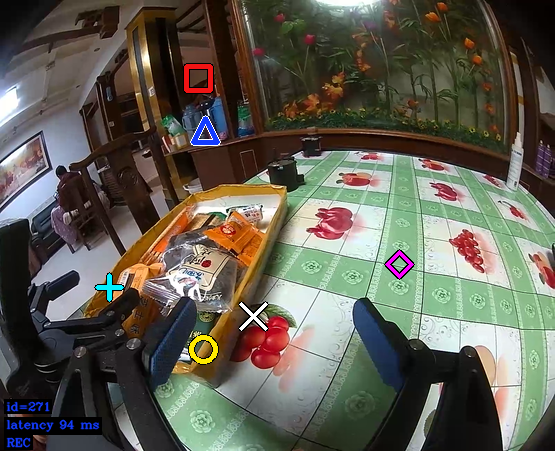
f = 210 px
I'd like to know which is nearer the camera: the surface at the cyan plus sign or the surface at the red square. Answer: The surface at the cyan plus sign.
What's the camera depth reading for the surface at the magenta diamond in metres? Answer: About 0.216 meters.
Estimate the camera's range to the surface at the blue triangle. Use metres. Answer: About 1.518 meters.
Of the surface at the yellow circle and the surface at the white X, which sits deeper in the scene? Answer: The surface at the white X.
